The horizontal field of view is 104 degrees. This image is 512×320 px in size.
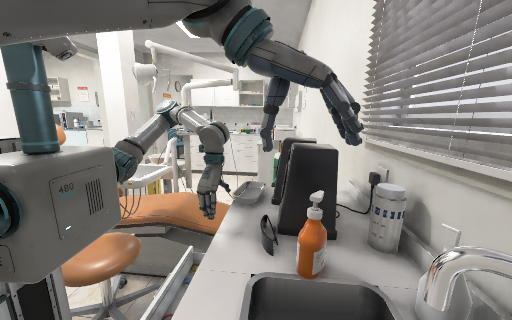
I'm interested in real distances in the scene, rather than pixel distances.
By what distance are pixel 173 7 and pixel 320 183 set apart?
0.49 metres

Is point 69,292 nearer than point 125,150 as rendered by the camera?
No

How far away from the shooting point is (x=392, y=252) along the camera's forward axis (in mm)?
511

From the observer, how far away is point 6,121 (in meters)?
2.24

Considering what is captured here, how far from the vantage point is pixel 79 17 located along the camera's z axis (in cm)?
16.6

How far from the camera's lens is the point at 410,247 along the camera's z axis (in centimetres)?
49.9

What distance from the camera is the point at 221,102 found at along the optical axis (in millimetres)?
4201

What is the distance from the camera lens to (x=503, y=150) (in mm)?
320

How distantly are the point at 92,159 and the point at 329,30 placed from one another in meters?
1.65

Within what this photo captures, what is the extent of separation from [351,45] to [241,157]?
3233 millimetres

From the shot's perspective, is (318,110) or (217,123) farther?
(318,110)

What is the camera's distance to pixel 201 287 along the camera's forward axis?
1.311 feet

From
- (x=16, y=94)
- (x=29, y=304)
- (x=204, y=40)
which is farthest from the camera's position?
(x=204, y=40)

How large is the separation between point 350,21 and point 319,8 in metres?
1.10

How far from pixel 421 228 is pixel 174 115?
0.84 meters

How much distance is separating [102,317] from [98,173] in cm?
111.6

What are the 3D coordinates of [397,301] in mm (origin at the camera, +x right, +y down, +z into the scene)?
(263, 263, 377)

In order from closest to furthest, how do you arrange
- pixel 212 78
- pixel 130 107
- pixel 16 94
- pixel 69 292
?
pixel 16 94 → pixel 69 292 → pixel 130 107 → pixel 212 78

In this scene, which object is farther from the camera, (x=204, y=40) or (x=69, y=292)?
(x=204, y=40)

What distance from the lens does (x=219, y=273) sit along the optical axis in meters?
0.44

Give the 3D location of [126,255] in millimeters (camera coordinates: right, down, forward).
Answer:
(-684, 505, 1071)

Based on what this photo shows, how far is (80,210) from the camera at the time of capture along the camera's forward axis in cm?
48.7

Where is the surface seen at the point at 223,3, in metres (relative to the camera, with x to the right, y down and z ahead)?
(-0.035, -0.168, 0.218)
